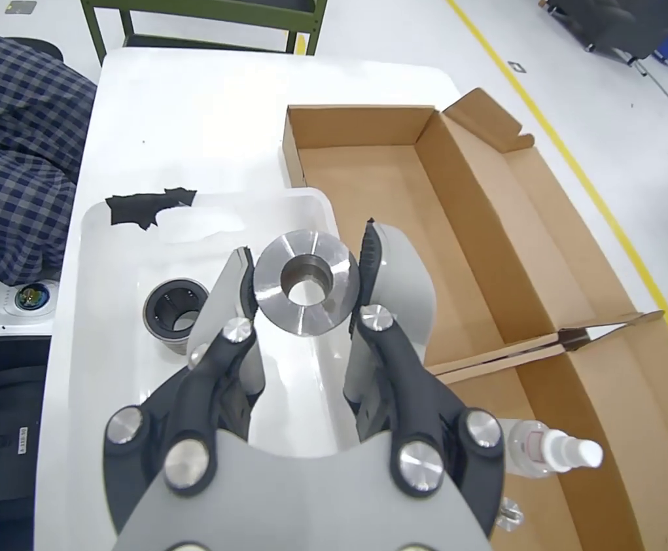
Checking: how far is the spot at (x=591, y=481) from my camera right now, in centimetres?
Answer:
The depth is 29.3 centimetres.
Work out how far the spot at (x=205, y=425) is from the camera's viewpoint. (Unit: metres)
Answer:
I'd say 0.065 metres.
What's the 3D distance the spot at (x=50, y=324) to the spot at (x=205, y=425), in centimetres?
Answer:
They're about 58.2 centimetres apart.
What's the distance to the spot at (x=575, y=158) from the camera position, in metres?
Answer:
I'd estimate 1.612 metres.
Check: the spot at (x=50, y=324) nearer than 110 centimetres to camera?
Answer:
Yep
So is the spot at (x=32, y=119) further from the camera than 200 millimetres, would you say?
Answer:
Yep
